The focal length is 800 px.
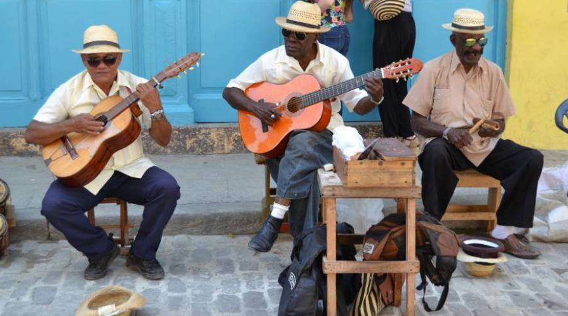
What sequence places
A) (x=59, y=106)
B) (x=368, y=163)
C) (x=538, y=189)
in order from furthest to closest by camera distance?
(x=538, y=189), (x=59, y=106), (x=368, y=163)

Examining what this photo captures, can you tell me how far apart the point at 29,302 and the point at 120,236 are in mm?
839

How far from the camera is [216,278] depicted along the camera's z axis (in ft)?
15.0

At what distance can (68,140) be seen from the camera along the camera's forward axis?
14.5 feet

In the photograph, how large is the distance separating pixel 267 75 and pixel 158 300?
1532 millimetres

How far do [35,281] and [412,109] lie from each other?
2515 mm

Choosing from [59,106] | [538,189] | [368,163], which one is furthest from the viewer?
[538,189]

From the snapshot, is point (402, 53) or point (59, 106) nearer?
point (59, 106)

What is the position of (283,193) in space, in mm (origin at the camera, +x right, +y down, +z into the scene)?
(-5, 201, 4512)

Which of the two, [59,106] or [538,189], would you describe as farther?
[538,189]

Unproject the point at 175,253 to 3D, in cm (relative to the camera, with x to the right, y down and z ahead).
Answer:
(-68, 60, 499)

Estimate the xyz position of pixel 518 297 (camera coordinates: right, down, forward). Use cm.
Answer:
(128, 76, 435)

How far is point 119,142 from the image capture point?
4.44 m

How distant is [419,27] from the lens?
670 cm

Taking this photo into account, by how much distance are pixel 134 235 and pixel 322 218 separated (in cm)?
131

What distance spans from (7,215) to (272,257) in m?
1.67

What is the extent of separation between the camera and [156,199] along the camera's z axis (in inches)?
179

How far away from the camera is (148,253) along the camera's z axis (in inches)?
180

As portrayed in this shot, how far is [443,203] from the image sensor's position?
16.3ft

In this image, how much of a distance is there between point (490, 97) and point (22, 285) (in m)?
3.05

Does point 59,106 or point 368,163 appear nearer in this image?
point 368,163

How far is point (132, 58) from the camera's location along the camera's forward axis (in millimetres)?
6499

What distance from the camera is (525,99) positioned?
6.73 meters
